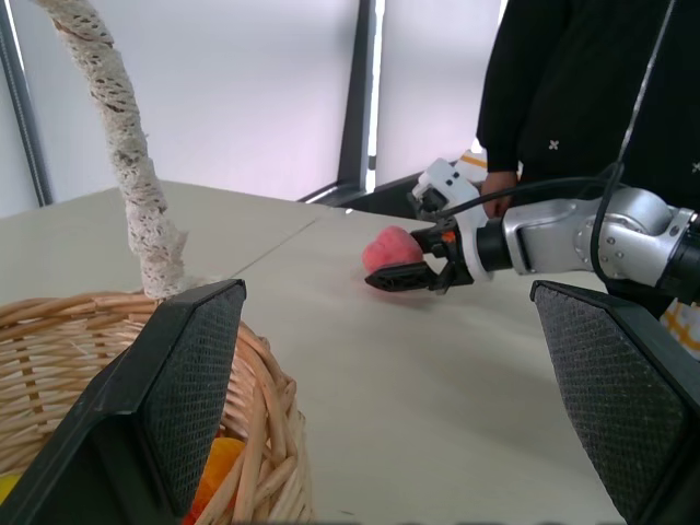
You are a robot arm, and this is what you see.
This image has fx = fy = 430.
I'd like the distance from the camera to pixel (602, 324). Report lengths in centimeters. Approximately 7.5 cm
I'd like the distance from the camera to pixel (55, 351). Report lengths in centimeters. Approximately 22.3 cm
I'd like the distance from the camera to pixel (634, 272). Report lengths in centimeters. Approximately 30.9 cm
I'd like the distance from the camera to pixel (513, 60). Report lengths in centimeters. Approximately 81.0 cm
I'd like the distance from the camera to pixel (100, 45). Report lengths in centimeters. Approximately 15.2 cm
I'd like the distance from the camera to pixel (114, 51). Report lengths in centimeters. Approximately 15.7 cm
